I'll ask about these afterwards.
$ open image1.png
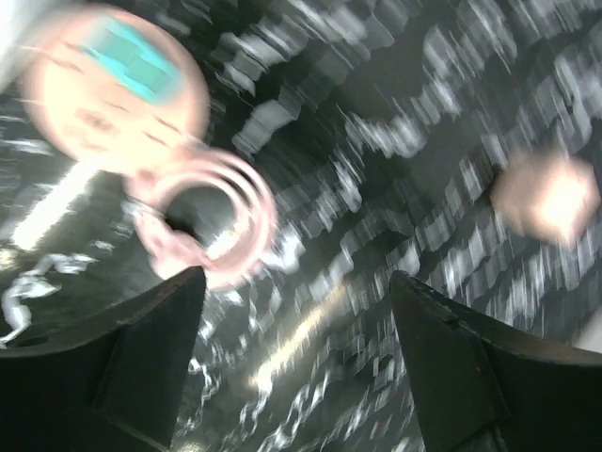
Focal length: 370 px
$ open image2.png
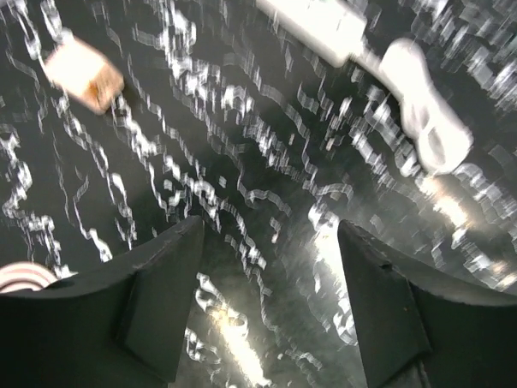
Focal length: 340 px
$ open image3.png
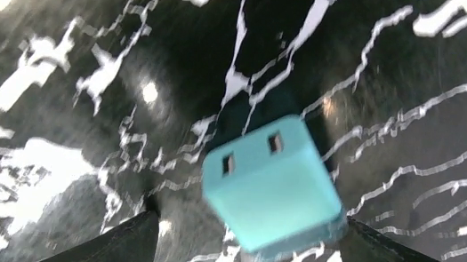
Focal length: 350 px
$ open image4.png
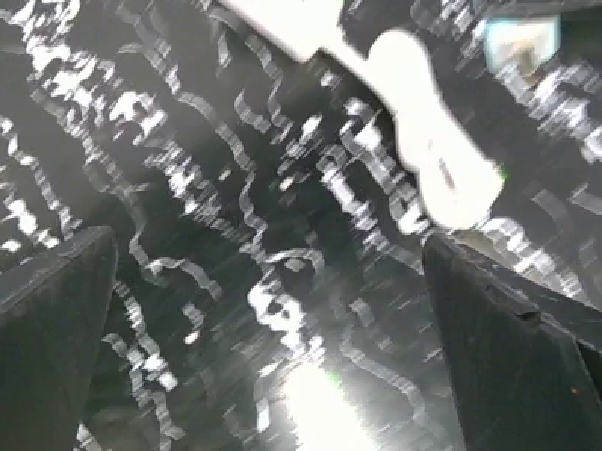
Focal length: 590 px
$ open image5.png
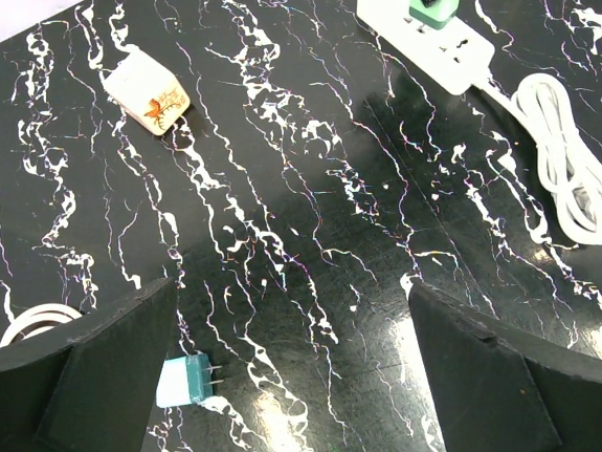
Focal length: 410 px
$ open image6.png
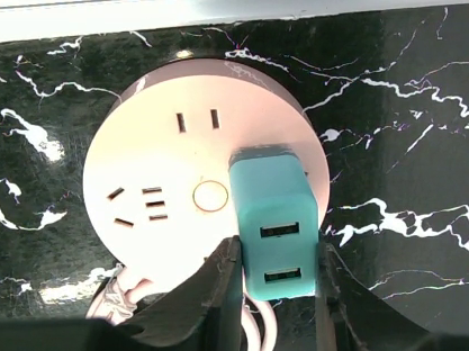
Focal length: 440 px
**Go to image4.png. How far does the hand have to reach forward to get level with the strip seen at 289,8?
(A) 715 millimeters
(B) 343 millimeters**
B

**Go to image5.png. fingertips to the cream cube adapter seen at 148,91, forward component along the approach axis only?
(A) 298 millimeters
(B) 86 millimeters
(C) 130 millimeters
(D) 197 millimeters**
A

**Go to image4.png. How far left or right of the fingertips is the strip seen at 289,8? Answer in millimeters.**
right by 10 millimeters

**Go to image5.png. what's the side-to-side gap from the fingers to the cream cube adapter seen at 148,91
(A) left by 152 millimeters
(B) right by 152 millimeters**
A

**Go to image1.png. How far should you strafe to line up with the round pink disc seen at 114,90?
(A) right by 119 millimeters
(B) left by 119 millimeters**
B

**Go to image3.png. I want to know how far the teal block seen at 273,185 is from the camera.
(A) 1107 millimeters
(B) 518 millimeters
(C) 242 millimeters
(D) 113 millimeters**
D

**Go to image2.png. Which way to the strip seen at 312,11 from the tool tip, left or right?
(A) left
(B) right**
B

